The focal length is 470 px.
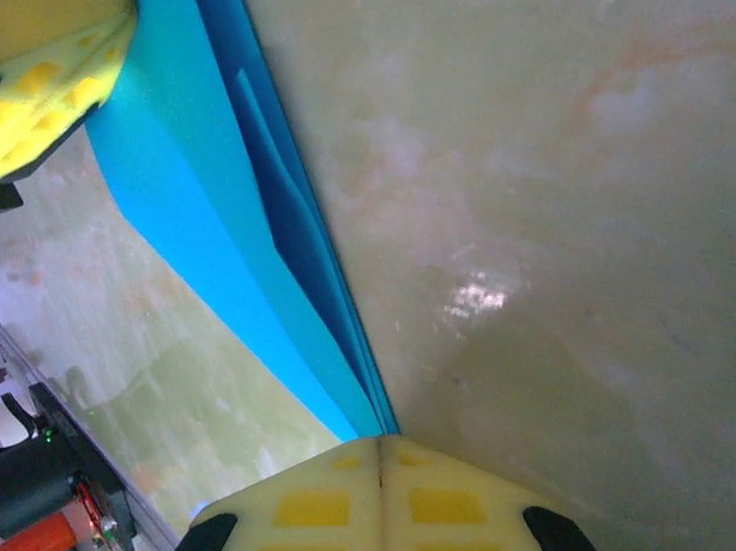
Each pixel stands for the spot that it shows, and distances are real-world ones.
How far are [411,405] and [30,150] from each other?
0.123 metres

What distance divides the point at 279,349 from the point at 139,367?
12.2 centimetres

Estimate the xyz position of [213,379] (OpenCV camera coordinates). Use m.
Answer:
(-0.050, 0.034, 0.152)

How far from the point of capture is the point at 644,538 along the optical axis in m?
0.065

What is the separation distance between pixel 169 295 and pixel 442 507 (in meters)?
0.117

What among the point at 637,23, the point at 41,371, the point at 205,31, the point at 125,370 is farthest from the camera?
the point at 41,371

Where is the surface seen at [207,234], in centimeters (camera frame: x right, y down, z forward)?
(-4.2, -1.1, 12.2)

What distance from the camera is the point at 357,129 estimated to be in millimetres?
77

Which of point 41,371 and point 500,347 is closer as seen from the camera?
point 500,347

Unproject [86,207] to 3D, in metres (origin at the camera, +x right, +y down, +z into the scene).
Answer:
(-0.112, -0.027, 0.186)

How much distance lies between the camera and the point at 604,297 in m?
0.058

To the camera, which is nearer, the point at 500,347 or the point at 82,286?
the point at 500,347

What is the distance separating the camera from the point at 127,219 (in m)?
0.158

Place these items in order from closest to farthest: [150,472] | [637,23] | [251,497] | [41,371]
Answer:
[637,23] → [251,497] → [150,472] → [41,371]

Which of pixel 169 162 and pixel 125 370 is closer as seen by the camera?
pixel 169 162

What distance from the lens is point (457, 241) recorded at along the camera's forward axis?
2.78 inches

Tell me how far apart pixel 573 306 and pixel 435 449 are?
0.042 meters

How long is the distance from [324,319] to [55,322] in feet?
0.935

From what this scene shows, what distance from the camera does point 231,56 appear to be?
0.091 m

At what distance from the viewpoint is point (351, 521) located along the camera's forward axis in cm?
6.2

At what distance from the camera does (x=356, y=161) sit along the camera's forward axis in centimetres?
8.0

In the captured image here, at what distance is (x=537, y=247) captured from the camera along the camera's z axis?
0.062 meters

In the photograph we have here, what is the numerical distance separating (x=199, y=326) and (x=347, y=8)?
106 mm
